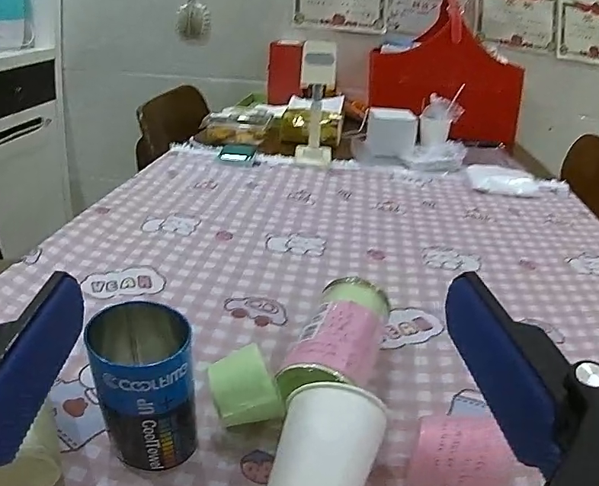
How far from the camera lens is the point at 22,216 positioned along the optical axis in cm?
138.3

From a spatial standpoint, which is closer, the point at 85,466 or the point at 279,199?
the point at 85,466

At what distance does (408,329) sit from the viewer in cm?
47.3

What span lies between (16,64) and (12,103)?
0.125 metres

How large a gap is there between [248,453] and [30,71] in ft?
4.755

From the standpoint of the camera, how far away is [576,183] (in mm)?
981

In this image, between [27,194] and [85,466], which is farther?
[27,194]

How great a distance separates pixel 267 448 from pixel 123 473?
4.15 inches

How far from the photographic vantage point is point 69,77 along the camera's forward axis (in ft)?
4.711

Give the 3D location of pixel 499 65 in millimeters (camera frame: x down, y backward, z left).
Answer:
(-425, -1055, -517)

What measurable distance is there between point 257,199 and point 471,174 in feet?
1.375

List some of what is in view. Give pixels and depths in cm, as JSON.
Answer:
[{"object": "blue tin can", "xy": [142, 394], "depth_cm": 25.3}, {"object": "white paper cup", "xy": [326, 449], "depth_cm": 26.7}, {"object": "green cup", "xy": [245, 385], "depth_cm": 32.3}, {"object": "pink checked tablecloth", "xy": [341, 228], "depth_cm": 67.2}, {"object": "pink cup", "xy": [458, 458], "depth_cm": 26.9}, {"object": "pink-green can", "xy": [341, 340], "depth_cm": 35.2}]

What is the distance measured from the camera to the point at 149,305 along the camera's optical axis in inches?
11.65

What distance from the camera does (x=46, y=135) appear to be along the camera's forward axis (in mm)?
1433

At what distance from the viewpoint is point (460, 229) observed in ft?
2.253

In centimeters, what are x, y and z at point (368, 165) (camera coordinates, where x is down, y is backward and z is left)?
(-15.0, -91.6, -13.7)

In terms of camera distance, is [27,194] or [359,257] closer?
[359,257]

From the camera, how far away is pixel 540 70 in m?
1.222
